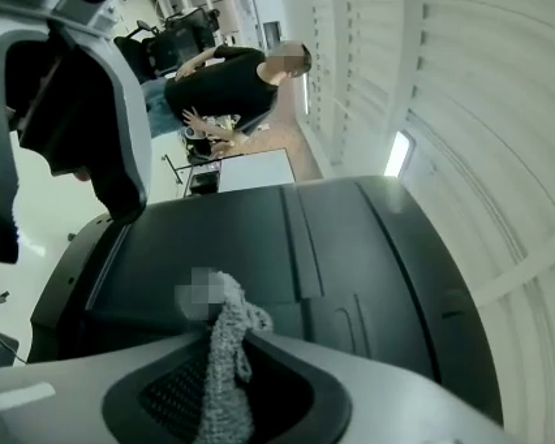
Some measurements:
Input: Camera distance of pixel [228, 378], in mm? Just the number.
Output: 69
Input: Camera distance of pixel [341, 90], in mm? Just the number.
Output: 2955
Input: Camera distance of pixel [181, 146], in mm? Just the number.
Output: 3182
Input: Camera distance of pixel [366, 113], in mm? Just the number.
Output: 2564
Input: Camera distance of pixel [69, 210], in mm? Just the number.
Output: 954
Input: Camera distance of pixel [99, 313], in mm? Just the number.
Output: 201
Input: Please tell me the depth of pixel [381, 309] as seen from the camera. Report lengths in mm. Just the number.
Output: 209
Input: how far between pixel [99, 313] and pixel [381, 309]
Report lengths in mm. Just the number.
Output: 383
